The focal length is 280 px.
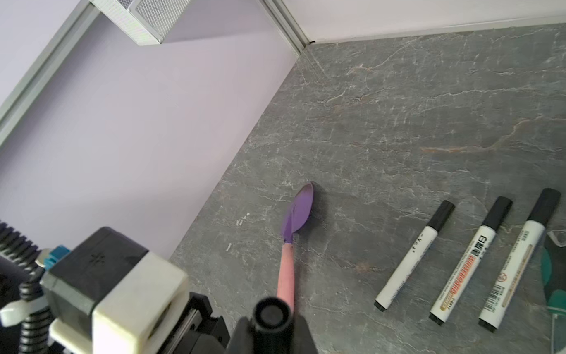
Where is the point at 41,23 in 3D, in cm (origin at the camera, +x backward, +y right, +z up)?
(-42.9, -39.5, 23.4)

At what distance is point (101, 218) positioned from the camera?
21.95 inches

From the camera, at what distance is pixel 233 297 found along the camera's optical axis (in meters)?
0.462

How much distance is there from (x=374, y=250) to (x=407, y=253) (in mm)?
39

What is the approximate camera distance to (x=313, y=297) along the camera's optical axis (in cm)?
37.8

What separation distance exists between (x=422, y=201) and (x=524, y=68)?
0.630 ft

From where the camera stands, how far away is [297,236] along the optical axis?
44.0 cm

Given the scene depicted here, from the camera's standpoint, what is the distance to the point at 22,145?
0.458 metres

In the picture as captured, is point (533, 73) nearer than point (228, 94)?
Yes

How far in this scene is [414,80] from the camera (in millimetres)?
446

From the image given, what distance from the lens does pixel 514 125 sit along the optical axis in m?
0.331

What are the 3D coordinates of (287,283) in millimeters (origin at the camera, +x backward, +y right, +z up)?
(-387, 6, -137)

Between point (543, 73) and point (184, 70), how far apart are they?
0.573 metres

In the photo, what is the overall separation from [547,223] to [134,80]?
63.5 cm

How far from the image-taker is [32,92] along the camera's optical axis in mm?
429

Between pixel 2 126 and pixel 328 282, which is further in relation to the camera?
pixel 2 126

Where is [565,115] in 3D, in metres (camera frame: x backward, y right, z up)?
(-0.305, 0.291, 0.059)

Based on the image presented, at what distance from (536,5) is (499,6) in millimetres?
40

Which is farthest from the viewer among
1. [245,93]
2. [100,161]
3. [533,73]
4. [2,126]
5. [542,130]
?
[245,93]

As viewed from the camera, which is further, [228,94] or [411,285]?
[228,94]

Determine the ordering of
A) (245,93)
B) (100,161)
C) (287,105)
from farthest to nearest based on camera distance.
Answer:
(245,93) > (287,105) > (100,161)

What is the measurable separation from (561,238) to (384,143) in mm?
215

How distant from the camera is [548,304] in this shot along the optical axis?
240mm
